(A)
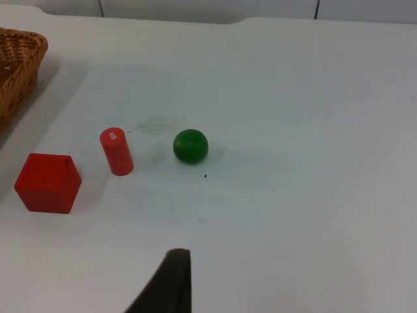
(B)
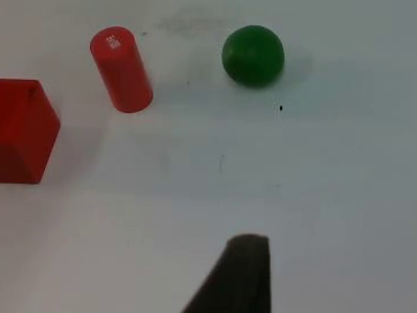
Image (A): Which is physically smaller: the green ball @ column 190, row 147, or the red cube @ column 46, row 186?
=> the green ball
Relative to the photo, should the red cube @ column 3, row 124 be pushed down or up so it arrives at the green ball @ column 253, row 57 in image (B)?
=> up
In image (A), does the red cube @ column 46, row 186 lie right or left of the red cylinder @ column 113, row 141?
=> left
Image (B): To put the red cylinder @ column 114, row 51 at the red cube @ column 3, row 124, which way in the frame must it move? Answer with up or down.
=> down
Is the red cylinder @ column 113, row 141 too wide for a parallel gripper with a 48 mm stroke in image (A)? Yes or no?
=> no
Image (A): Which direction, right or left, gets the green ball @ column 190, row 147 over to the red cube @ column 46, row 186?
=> left
